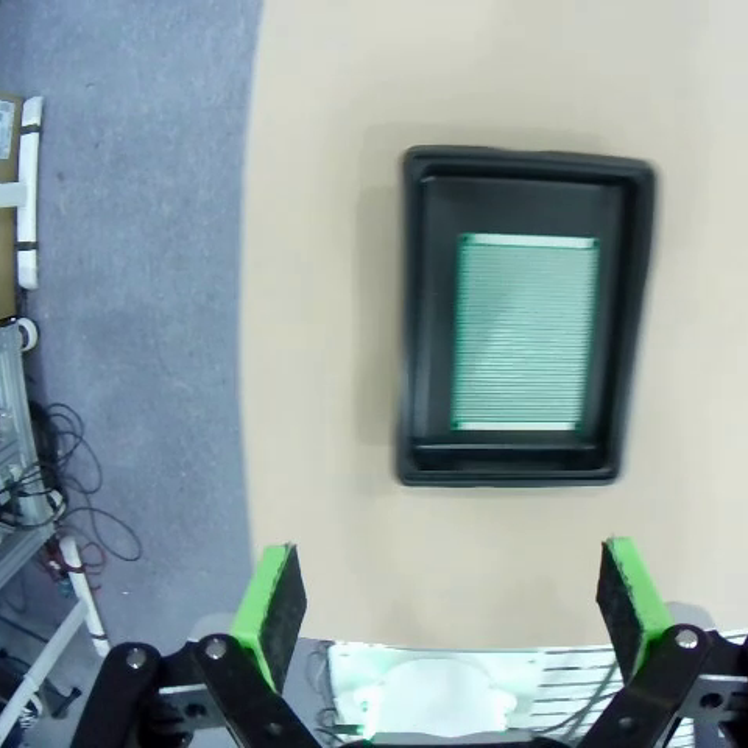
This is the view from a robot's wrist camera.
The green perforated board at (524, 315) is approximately 3.2 inches in width.
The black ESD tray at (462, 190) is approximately 5.1 inches in width.
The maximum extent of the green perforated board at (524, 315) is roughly 4.6 inches.
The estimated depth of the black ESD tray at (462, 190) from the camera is 11.8 inches.
